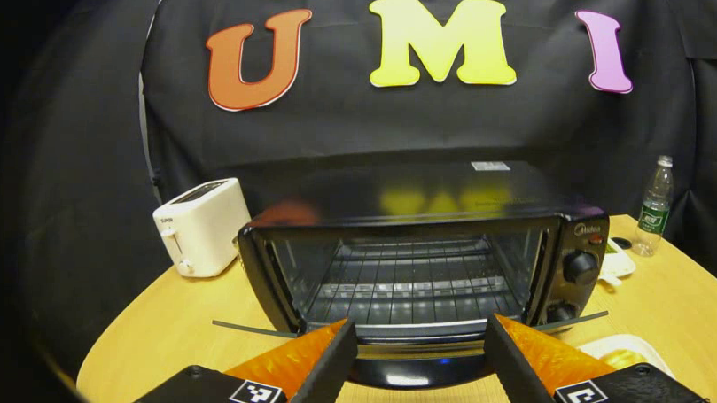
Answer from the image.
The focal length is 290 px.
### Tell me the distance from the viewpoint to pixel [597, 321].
243 mm from the camera.

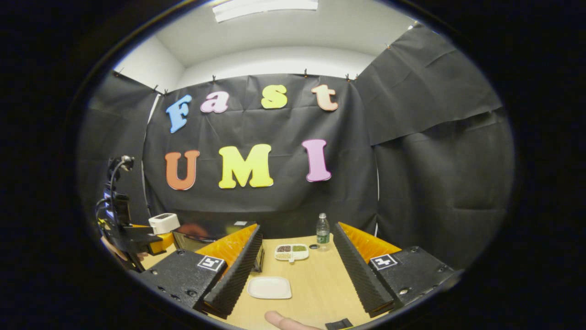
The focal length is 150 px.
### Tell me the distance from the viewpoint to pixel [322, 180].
994 mm from the camera.

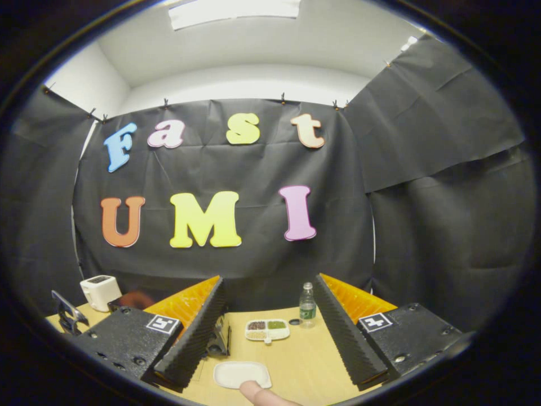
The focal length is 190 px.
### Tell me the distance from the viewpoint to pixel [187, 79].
1013 mm from the camera.

